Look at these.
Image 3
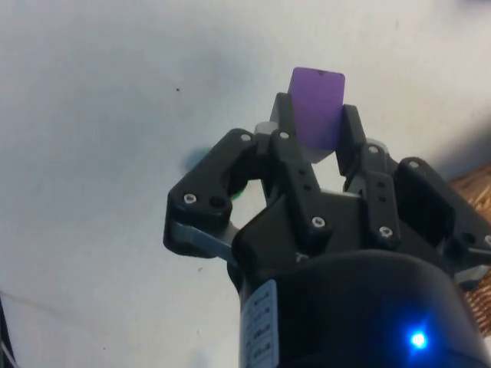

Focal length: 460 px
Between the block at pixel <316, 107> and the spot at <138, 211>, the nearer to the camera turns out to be the block at pixel <316, 107>.
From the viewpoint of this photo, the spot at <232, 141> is 18.2 centimeters away.
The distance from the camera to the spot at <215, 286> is 53.9 centimeters.
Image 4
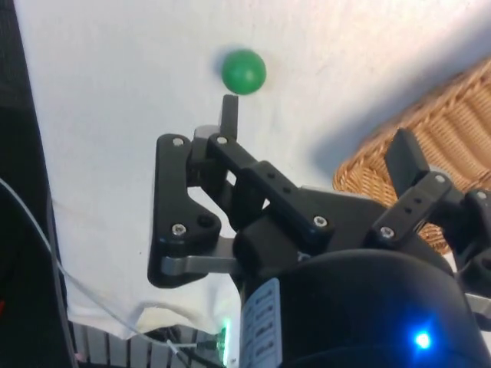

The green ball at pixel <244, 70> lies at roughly 44.6 centimeters from the camera.
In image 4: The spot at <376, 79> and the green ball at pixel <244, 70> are 14.2 centimeters apart.
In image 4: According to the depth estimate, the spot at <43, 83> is 50.8 centimeters from the camera.
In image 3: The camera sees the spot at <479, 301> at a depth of 50.5 centimeters.
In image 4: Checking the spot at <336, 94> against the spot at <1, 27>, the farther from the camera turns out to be the spot at <1, 27>.
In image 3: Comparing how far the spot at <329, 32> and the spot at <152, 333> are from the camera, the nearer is the spot at <329, 32>.
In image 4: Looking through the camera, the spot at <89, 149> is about 56.8 centimeters away.
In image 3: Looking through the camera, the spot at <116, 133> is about 39.5 centimeters away.
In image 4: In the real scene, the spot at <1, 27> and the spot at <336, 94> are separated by 118.1 centimeters, point to point.
